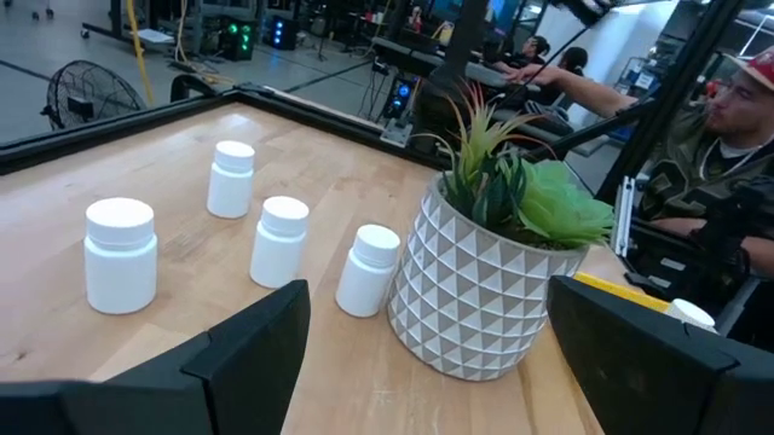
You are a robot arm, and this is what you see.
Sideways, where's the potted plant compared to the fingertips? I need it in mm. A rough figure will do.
About 68 mm to the right.

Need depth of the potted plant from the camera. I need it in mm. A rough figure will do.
Looks like 258 mm.

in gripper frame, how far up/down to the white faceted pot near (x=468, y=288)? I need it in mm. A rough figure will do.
It's 80 mm down.

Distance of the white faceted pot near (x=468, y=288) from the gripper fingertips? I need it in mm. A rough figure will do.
About 168 mm from the white faceted pot.

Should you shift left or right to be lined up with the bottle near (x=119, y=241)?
Should be left.

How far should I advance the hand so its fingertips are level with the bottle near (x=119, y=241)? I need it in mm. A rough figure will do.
Still 122 mm.

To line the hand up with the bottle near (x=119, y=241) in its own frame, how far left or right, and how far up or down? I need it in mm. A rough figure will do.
Move 176 mm to the left and 37 mm down.

